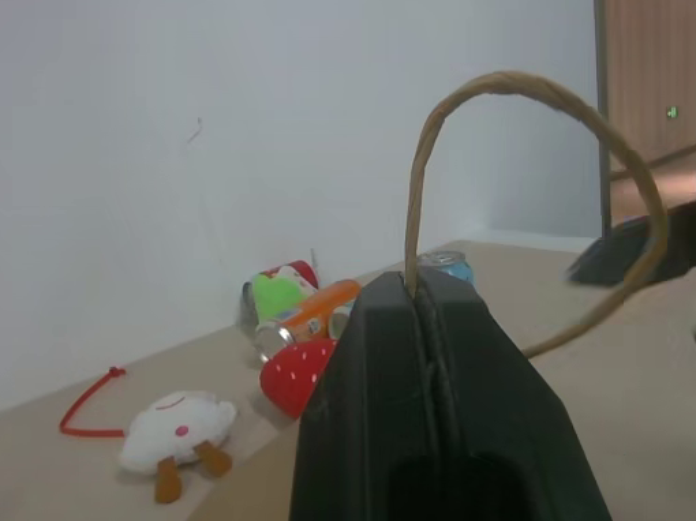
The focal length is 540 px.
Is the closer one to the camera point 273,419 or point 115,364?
point 273,419

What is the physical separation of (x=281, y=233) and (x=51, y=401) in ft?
1.13

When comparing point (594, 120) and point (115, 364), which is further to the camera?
point (115, 364)

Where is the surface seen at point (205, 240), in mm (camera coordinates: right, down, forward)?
(-181, -26, 694)

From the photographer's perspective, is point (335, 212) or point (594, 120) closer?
point (594, 120)

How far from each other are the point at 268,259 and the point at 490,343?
2.270ft

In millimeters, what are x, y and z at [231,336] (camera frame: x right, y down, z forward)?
(-147, 95, 689)

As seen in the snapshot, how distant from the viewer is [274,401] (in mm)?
463

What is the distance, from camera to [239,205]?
71.6 cm

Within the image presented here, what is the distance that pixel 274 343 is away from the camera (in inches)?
21.46

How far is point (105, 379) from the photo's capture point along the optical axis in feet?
2.01

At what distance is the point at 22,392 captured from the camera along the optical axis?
0.59m

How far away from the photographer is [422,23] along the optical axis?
86.2cm

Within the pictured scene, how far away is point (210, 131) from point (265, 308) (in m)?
0.24

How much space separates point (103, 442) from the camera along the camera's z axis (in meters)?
0.48

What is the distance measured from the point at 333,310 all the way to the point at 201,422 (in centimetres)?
19.5

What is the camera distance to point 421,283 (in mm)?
86

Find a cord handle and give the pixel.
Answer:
(546, 89)
